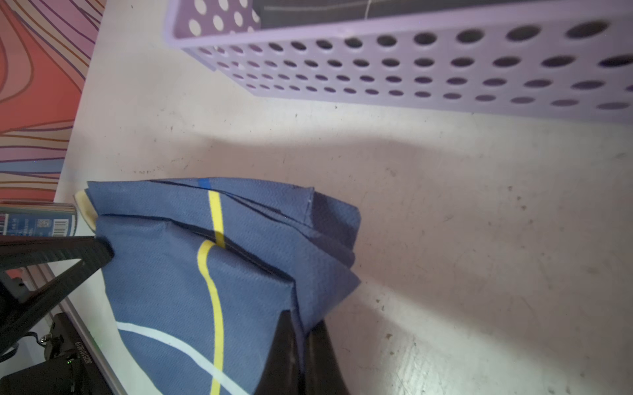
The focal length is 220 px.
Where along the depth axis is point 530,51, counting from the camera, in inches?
around 3.1 inches

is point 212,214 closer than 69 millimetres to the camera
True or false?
false

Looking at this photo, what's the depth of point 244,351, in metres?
around 0.135 metres

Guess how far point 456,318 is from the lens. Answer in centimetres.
around 13.1 centimetres

